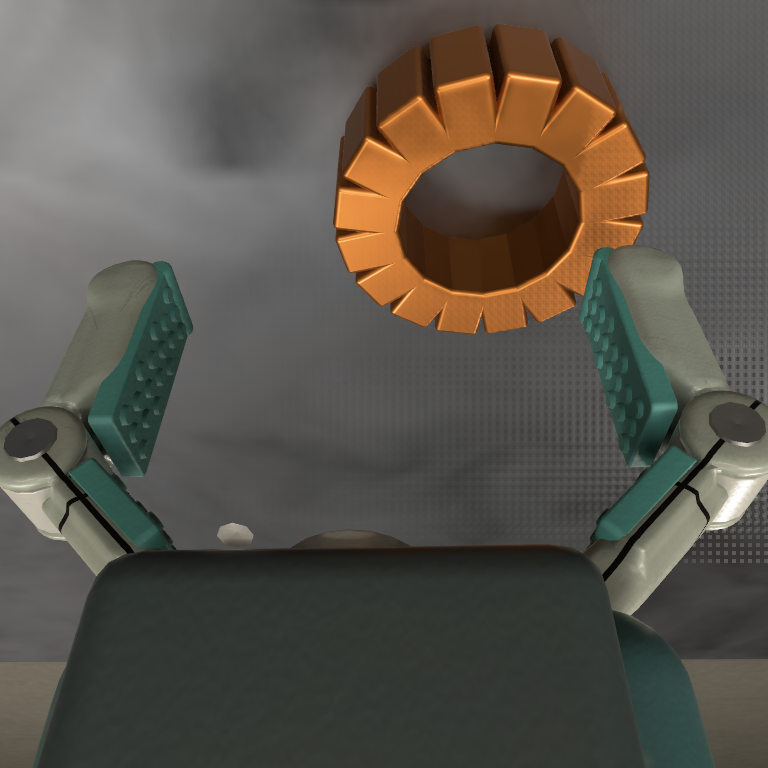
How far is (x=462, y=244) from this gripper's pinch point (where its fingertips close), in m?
0.033

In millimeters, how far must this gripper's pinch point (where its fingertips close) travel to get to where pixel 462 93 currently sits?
33

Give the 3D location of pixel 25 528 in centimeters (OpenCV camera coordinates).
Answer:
(-13.1, 5.3, 24.8)

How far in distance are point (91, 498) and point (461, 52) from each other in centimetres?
8.6

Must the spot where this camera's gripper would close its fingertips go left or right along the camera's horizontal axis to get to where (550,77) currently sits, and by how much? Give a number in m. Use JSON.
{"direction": "right", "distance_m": 0.025}

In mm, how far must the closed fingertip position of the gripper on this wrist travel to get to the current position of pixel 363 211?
14

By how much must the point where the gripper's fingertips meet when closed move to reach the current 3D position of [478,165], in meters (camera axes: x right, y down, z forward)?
(0.019, -0.026, 0.014)

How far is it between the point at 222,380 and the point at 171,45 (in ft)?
0.291

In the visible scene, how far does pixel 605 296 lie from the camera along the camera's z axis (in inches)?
4.24

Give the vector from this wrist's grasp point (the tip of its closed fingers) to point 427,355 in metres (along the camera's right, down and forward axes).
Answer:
(0.012, 0.010, 0.057)

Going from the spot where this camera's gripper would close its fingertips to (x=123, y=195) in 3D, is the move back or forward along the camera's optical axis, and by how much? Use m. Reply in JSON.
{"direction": "forward", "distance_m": 0.020}

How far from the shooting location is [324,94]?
12.2 centimetres

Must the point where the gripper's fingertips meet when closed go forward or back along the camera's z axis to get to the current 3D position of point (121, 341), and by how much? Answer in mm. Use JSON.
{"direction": "back", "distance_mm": 18}

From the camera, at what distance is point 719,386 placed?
0.092m

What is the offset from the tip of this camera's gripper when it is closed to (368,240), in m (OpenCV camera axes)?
(-0.003, -0.009, 0.006)

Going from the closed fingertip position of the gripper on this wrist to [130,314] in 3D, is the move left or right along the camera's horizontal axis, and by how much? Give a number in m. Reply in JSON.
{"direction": "left", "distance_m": 0.039}

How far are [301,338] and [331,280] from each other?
21mm

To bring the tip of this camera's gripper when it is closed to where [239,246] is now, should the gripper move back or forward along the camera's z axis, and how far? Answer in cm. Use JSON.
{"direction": "forward", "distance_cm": 3.0}

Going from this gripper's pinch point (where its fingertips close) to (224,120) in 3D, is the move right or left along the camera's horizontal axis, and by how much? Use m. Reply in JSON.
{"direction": "left", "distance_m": 0.029}

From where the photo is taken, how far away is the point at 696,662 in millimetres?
2945
